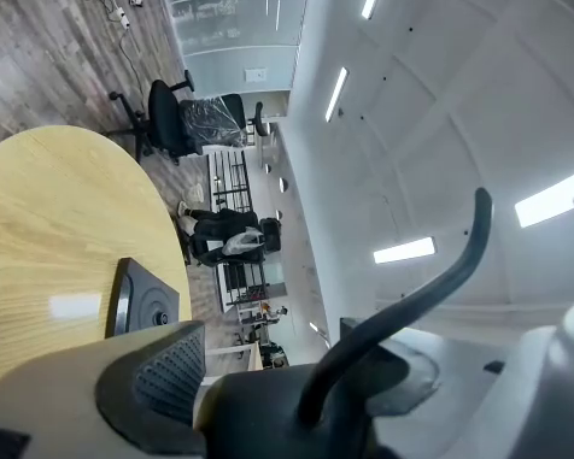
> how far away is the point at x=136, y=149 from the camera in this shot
Somewhere near 44.1 inches.
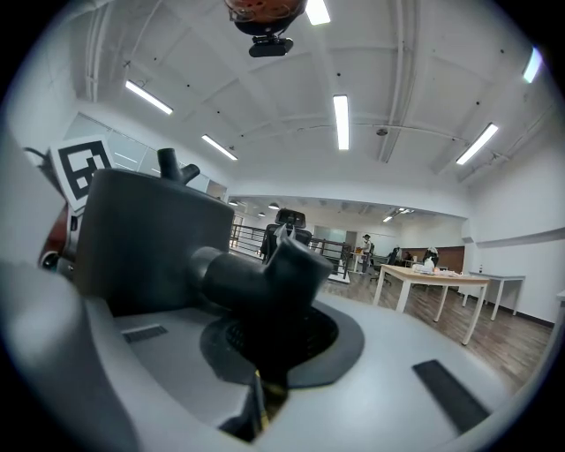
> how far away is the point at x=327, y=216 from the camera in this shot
Somewhere near 211.6 inches.
